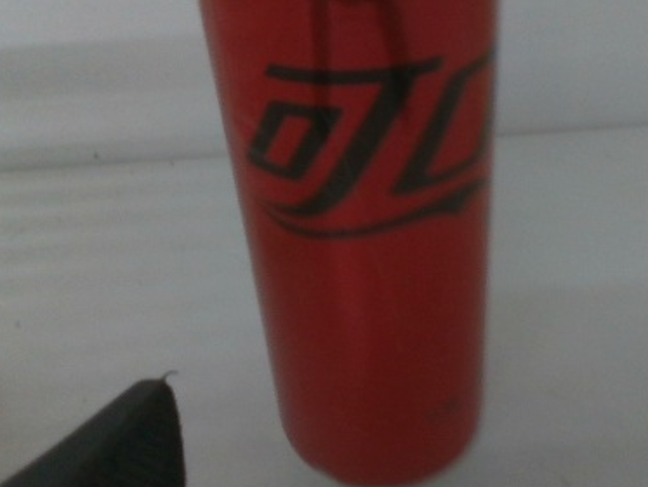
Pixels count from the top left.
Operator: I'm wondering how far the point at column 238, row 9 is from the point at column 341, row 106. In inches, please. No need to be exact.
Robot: approx. 1in
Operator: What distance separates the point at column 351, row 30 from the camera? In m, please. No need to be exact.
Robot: approx. 0.14m
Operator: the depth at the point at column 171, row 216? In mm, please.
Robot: approx. 310mm
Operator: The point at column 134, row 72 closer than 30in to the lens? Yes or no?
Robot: yes
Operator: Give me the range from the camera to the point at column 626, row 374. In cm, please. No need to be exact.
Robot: approx. 23cm
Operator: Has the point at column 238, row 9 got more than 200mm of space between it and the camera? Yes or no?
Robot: no
